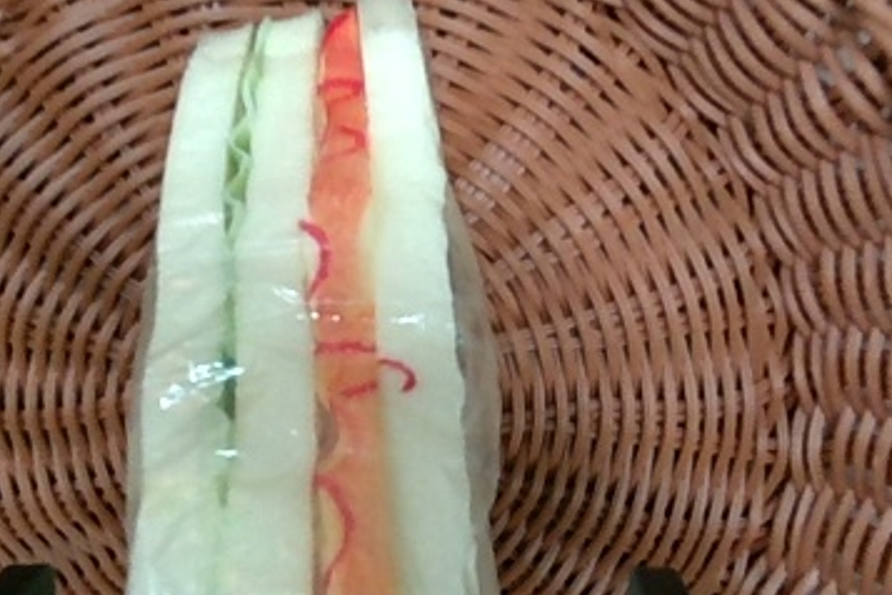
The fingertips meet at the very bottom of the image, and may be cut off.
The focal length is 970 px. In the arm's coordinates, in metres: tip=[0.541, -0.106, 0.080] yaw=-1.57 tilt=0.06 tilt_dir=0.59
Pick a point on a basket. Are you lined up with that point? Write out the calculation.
Basket: pixel (740, 166)
Going straight down, the gripper lands at: (349, 583)
Offset right in the picture ≈ 0.082 m
Offset up in the picture ≈ 0.069 m
Picture right, in the arm's axes = (cos(yaw), sin(yaw)) = (cos(-1.57), sin(-1.57)) = (0.001, -1.000)
Picture up, in the arm's axes = (-sin(yaw), cos(yaw)) = (1.000, 0.001)
Move = offset right * picture right + offset up * picture up = 0.082 * (0.001, -1.000) + 0.069 * (1.000, 0.001) = (0.069, -0.082) m
New position = tip + move = (0.541, -0.106) + (0.069, -0.082) = (0.610, -0.188) m
Distance to move = sqrt(0.069^2 + (-0.082)^2) = 0.107 m
Lined up (within 0.02 m)? 0.107 >= 0.02, so no
